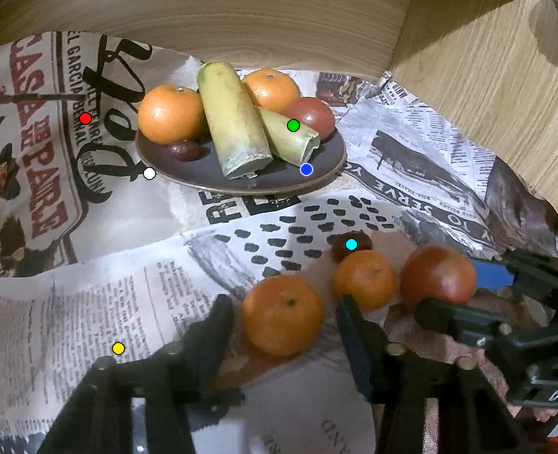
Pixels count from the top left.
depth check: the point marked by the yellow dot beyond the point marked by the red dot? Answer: No.
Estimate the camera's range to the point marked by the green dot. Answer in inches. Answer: 7.4
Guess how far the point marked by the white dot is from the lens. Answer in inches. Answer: 7.1
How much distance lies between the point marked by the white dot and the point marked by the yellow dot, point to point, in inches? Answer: 5.4
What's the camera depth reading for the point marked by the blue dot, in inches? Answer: 8.0
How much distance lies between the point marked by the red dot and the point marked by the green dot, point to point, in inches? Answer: 8.2
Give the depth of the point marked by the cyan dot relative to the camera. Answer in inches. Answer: 5.7
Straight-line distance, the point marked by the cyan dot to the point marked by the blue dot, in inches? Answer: 3.3
